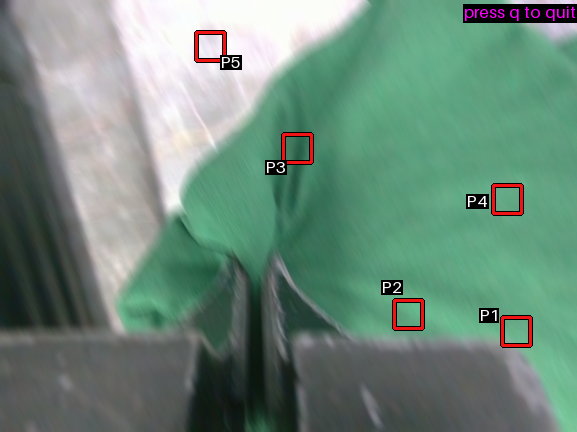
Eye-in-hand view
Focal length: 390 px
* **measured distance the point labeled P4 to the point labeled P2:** 2.7 in.
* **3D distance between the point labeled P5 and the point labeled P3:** 3.9 in.
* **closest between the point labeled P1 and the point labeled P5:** The point labeled P1.
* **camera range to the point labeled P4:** 7.1 in.
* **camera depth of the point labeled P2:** 6.6 in.
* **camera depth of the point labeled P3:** 6.2 in.
